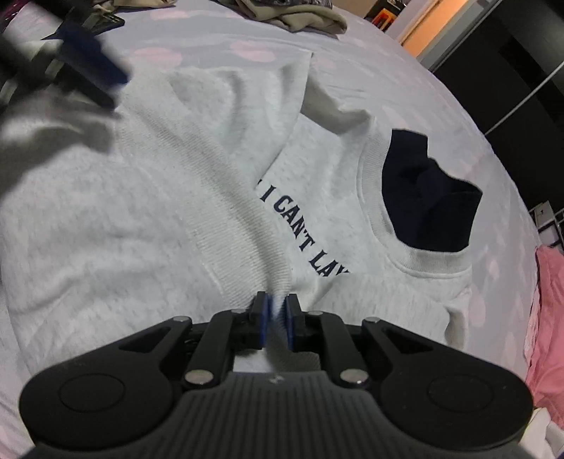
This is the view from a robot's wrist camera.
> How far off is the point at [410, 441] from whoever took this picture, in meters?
0.032 meters
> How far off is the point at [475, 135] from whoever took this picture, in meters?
0.787 meters
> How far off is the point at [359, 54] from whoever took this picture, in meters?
0.528 meters
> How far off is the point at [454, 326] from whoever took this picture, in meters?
0.196 meters
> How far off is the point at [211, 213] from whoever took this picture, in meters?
0.136 meters
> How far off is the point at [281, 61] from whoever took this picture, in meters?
0.334 meters
